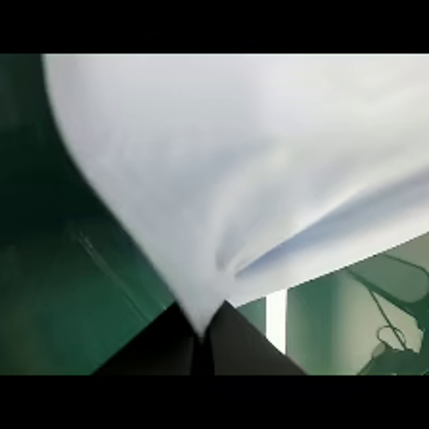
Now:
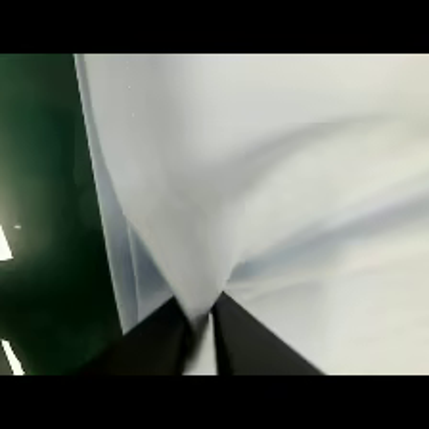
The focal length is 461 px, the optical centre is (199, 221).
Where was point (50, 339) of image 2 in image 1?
out of view
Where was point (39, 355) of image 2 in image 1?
out of view
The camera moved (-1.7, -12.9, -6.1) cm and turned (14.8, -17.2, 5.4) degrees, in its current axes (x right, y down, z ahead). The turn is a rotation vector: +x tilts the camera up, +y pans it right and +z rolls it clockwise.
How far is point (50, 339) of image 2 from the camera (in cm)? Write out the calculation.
In image 1: out of view, so can't triangulate
Estimated depth: about 18.7 cm
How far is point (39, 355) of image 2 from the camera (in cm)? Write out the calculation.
In image 1: out of view, so can't triangulate
Estimated depth: about 18.7 cm
